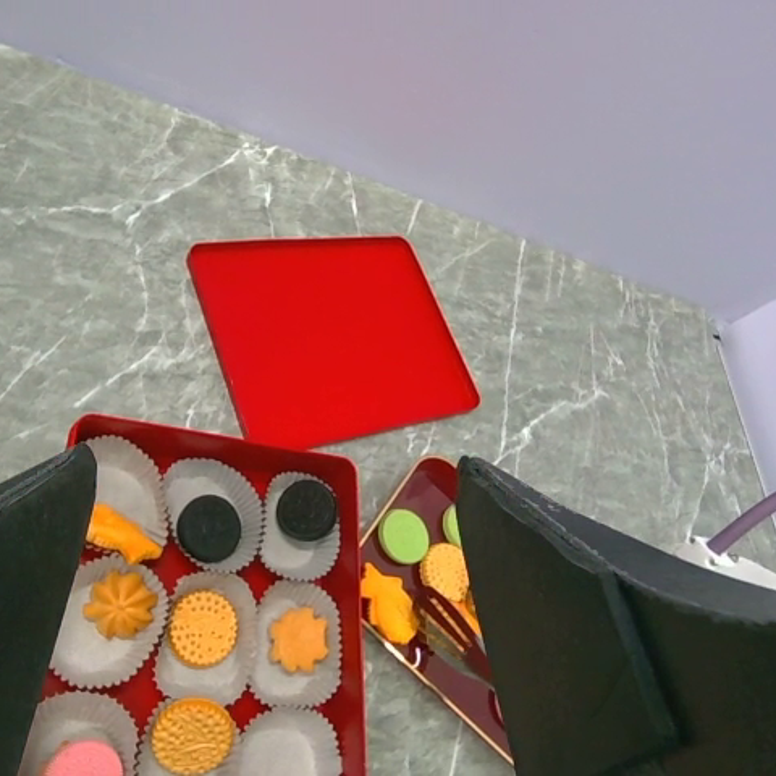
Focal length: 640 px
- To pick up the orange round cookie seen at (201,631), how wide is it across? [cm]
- 4.5 cm
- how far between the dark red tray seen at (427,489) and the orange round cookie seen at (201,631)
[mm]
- 232 mm
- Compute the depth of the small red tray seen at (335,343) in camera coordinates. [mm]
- 579 mm
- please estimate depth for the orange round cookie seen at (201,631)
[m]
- 0.414 m
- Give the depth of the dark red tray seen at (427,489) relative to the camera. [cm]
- 54.8 cm
